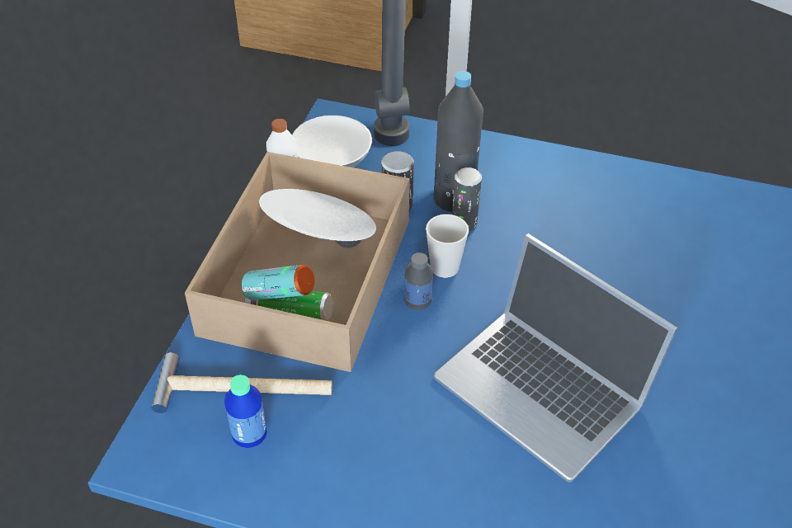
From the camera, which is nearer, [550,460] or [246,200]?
[550,460]

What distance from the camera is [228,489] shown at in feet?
4.802

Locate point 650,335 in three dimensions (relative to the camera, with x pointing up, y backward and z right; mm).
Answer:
(-116, -1488, 415)

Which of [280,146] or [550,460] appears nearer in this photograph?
[550,460]

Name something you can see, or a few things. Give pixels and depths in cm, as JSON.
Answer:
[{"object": "plate", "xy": [318, 214], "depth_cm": 178.4}, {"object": "cup", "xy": [445, 252], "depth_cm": 172.2}]

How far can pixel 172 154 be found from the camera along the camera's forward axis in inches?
119.09

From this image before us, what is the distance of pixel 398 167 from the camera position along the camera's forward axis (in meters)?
1.823

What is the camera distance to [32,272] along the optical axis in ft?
8.709

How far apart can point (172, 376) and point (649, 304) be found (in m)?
0.893

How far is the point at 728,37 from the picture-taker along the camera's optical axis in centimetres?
353.7

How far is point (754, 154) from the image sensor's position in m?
3.051

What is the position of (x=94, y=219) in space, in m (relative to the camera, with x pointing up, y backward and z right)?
(0.136, -2.808, -0.928)

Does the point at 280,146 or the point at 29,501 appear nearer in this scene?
the point at 280,146

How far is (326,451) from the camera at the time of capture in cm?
151.3

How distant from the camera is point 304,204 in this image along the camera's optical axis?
5.932 ft

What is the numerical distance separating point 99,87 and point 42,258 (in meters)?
0.854

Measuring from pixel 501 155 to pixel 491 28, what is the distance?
5.493 ft

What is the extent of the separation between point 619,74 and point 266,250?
1993 millimetres
